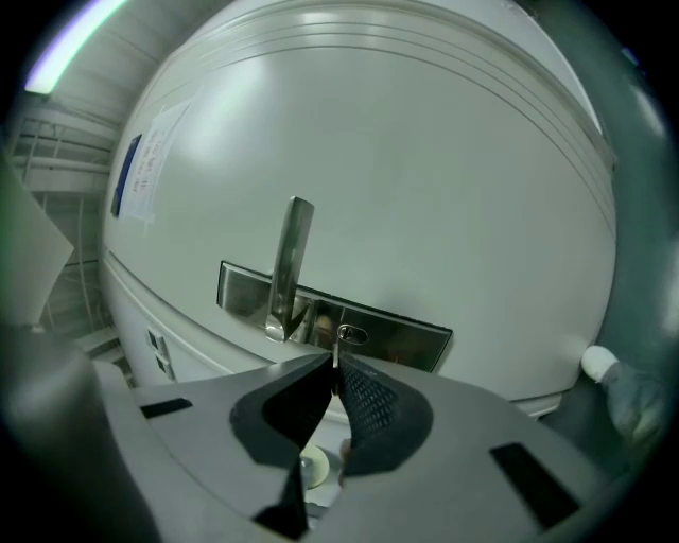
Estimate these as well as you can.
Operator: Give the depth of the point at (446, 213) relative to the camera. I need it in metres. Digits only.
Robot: 0.164
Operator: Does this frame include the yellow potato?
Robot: no
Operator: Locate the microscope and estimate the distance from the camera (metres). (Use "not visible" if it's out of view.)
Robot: not visible
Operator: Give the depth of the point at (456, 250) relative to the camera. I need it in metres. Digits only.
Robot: 0.168
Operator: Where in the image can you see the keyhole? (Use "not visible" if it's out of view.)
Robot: (350, 334)
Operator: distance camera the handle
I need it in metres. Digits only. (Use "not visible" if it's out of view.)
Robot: 0.125
